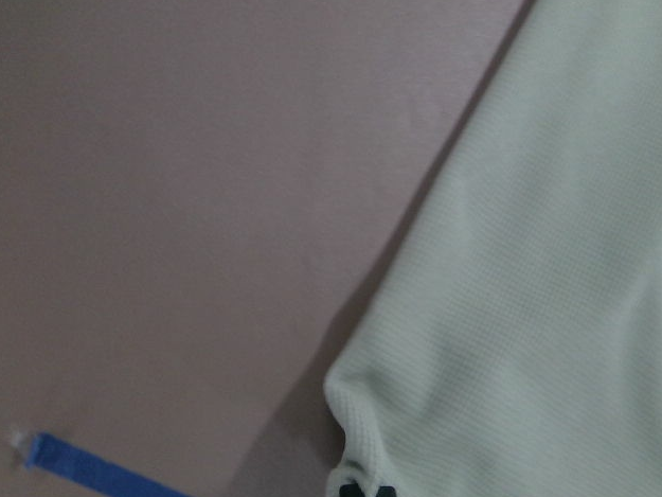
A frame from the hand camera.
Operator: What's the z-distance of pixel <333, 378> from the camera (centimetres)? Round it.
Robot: 18 centimetres
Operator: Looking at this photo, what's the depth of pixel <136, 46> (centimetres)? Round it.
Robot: 16 centimetres
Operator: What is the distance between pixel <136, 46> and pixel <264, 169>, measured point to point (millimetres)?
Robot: 57 millimetres
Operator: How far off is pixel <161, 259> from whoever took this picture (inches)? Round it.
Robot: 6 inches
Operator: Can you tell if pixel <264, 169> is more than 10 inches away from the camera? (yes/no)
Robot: no
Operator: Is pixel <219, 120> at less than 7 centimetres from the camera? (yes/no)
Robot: no
